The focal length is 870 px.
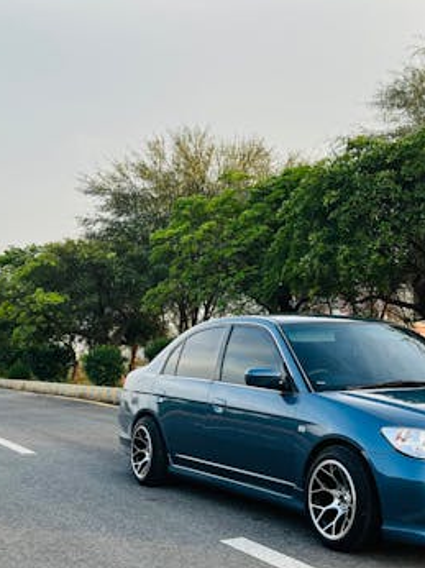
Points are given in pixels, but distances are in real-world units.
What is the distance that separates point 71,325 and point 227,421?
28.2 metres

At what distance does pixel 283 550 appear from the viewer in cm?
506

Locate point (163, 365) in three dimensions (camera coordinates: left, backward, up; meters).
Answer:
(0.42, -7.39, -0.69)

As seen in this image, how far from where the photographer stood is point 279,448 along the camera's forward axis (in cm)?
559

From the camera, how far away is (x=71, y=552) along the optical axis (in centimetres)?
517

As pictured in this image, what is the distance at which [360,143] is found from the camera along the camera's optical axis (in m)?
17.7

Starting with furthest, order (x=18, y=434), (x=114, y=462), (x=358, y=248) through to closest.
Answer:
1. (x=358, y=248)
2. (x=18, y=434)
3. (x=114, y=462)

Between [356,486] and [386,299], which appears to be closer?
[356,486]

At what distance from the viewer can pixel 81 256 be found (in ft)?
107

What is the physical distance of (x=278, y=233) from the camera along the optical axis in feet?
63.3

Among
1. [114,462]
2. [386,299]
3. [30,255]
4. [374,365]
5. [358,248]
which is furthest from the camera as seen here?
[30,255]

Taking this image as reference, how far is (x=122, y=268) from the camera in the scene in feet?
104

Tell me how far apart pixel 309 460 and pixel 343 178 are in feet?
40.9

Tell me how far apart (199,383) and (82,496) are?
1.38 meters

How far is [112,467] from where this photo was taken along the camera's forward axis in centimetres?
868

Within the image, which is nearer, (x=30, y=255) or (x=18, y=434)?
(x=18, y=434)

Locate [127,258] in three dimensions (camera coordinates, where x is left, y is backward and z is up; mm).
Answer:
(3061, -31839, 885)

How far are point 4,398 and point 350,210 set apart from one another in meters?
11.1

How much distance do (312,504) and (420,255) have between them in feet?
48.7

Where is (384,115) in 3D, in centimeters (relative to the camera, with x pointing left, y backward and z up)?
(-449, -2295, 435)

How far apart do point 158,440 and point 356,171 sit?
1095cm

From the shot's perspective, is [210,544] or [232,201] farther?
[232,201]

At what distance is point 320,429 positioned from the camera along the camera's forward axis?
524 centimetres
